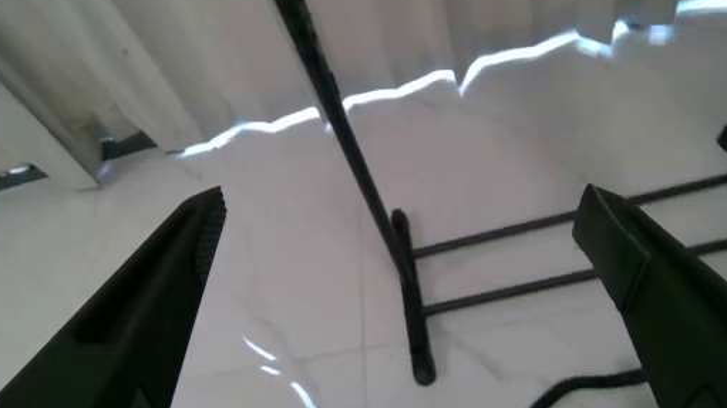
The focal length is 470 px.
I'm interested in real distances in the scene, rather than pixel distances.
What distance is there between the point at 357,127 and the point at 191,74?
509mm

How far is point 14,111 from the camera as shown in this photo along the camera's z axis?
130.8 cm

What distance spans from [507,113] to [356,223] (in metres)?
0.49

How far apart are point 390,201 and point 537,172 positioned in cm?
33.9

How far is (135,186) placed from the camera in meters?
1.44

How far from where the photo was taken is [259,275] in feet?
3.49

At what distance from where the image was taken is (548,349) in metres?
0.79

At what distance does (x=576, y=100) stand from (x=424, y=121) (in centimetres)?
38.3

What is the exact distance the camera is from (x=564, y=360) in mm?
768

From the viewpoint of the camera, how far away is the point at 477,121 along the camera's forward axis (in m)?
1.21

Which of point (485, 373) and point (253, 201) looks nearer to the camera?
point (485, 373)

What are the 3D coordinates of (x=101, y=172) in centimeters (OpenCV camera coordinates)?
(-87.2, -10.3, 153.9)

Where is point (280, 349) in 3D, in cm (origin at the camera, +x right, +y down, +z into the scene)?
(-16.5, 29.2, 92.0)

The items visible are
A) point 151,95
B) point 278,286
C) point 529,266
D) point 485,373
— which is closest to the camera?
point 485,373

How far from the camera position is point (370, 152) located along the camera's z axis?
1238mm

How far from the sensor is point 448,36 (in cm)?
121.5

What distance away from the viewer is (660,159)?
979 mm

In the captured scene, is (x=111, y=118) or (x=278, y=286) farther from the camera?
(x=111, y=118)

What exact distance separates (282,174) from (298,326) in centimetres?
47.9

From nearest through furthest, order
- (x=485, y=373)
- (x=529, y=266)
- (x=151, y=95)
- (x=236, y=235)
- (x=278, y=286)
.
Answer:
(x=485, y=373) < (x=529, y=266) < (x=278, y=286) < (x=236, y=235) < (x=151, y=95)

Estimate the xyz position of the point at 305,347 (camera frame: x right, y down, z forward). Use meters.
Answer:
(-0.116, 0.285, 0.909)

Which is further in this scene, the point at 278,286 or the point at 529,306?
the point at 278,286

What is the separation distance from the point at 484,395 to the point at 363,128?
0.78 meters
